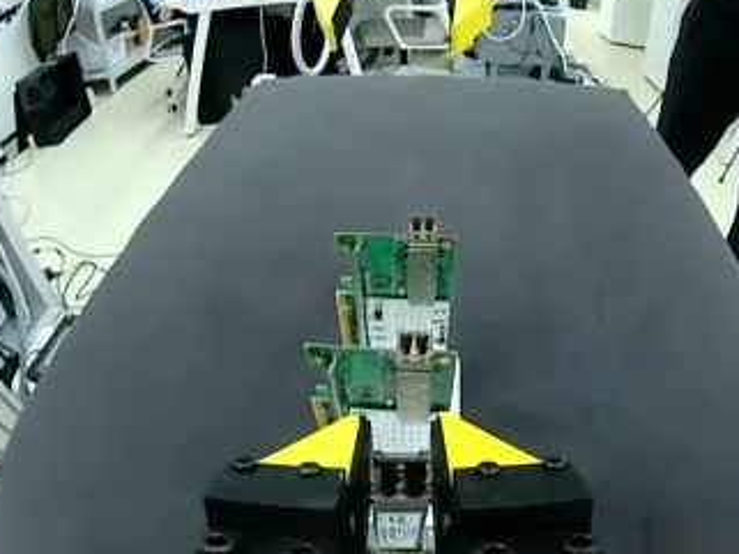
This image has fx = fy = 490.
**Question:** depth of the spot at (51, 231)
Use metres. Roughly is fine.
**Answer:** 2.0m

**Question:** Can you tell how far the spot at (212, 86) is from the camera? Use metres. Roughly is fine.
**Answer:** 2.5m

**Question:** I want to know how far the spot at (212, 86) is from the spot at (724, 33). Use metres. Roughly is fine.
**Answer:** 2.4m

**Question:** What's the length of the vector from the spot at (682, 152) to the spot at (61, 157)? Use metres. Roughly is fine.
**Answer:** 3.2m

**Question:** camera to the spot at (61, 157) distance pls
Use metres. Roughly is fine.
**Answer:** 2.5m

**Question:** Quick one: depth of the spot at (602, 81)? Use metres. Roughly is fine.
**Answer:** 2.7m

